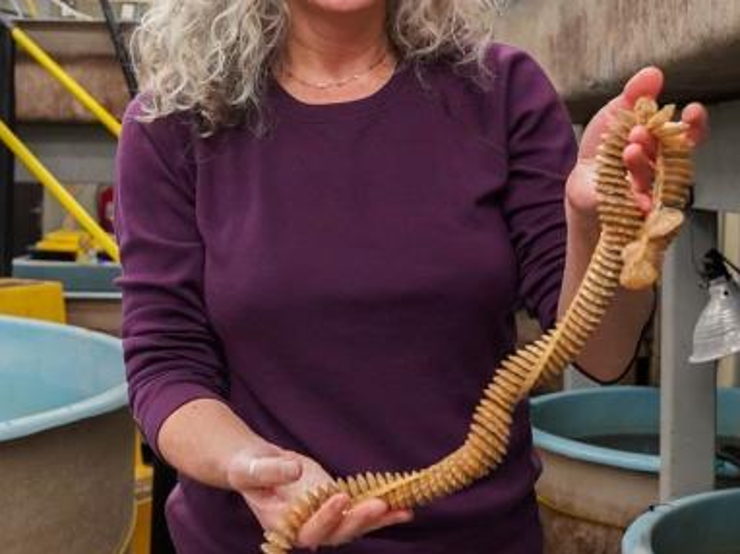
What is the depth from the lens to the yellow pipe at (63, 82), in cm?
277.3
